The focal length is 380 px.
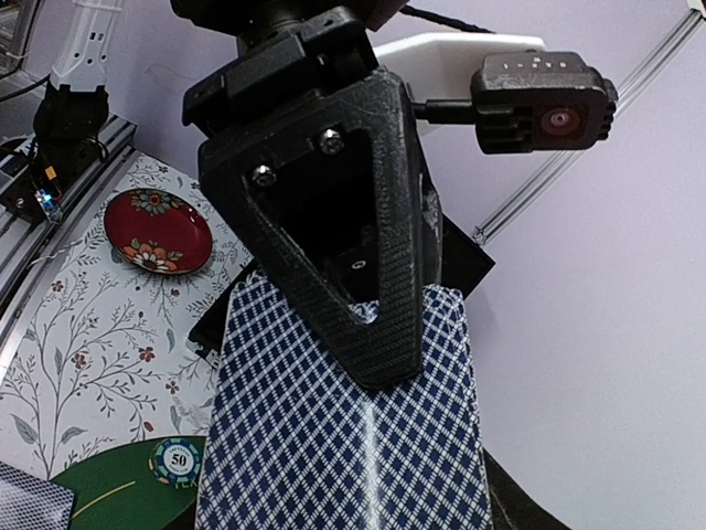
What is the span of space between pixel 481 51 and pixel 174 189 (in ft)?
1.791

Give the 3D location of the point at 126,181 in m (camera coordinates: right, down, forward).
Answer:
(-0.346, -0.123, 0.489)

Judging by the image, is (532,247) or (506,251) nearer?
(532,247)

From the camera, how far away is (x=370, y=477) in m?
0.061

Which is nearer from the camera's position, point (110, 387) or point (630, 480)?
point (110, 387)

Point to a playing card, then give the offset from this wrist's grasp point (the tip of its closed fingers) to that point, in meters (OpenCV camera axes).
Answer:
(331, 441), offset (-0.006, -0.019, -0.028)

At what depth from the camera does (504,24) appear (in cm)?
51.6

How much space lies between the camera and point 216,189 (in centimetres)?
9.9

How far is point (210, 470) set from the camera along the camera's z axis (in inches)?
2.41

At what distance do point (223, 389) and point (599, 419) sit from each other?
1.927 feet

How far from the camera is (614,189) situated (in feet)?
1.894

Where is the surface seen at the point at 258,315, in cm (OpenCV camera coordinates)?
(-2.4, 1.3, 8.9)

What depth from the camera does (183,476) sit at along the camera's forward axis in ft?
0.850

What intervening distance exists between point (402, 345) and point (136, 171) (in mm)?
583

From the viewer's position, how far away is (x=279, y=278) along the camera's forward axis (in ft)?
0.303

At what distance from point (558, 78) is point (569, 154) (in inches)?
27.70

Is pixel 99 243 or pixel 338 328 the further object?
pixel 99 243

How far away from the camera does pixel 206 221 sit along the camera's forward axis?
55.1 centimetres
